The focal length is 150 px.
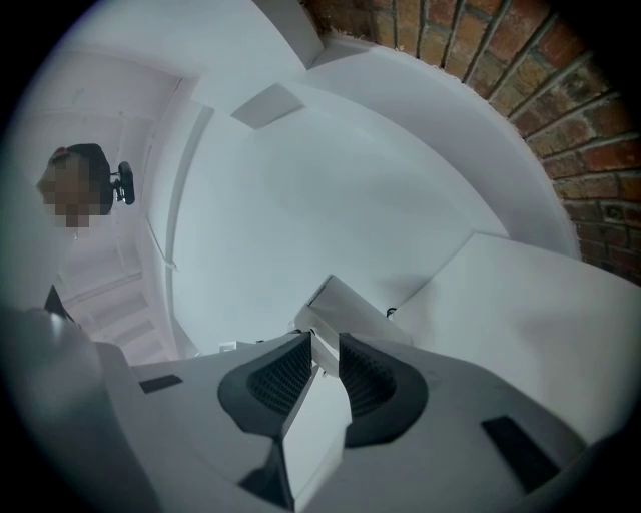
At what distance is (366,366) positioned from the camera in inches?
2.80

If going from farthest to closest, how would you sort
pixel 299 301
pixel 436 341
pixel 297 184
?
pixel 299 301 → pixel 297 184 → pixel 436 341

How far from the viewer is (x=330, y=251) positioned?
0.473 metres

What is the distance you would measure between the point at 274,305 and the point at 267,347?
1.889ft

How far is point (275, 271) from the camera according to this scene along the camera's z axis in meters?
0.559

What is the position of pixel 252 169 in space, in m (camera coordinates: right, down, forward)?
(-0.277, -0.335, 0.496)

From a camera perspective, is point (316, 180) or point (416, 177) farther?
point (316, 180)

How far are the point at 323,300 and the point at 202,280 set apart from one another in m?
0.903

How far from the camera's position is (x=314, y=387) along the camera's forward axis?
44.8 cm

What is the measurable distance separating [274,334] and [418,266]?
66.0 cm

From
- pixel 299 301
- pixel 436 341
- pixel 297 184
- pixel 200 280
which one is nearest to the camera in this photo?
pixel 436 341

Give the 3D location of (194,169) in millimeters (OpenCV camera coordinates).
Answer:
(-725, -488, 612)

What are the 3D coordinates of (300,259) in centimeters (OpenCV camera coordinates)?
(-8.4, 0.4, 51.2)

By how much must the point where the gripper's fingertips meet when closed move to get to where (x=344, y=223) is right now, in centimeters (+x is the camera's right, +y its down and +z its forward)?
(6.1, -15.3, 33.1)

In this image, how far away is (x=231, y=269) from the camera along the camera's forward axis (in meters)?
0.645

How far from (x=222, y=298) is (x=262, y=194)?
0.612 m

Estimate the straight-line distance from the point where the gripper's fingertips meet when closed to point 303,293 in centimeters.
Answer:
44.6

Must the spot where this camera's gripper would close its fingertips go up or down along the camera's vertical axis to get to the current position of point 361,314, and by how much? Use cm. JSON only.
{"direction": "down", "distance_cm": 5.2}

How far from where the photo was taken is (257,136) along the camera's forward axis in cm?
45.6

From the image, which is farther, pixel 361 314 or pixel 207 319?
pixel 207 319

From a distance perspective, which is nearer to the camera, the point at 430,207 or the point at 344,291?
the point at 344,291

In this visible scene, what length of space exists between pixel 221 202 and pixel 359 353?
0.765m

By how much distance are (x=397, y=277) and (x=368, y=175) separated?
0.302 meters

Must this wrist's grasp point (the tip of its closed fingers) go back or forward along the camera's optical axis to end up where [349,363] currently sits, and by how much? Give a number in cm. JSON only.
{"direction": "back", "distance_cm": 1.9}

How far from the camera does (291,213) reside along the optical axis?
486mm

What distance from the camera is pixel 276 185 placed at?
48.0 centimetres

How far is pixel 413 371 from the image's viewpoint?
0.050 meters
